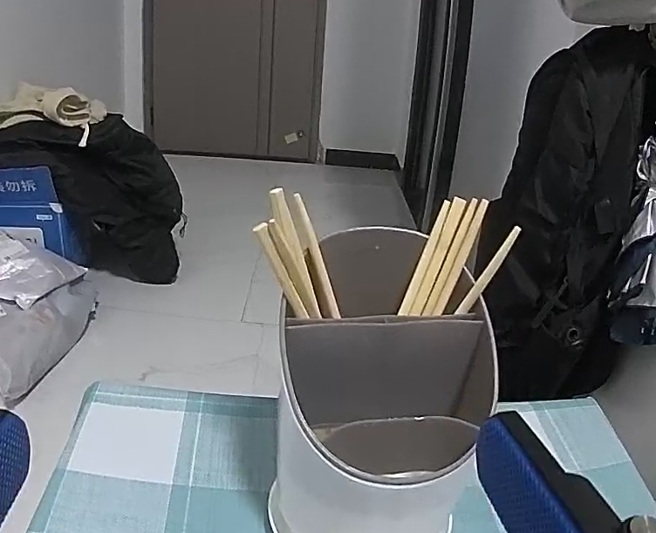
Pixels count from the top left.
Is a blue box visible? yep
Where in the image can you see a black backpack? (575,207)
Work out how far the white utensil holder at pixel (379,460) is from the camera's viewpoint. 9.5 inches
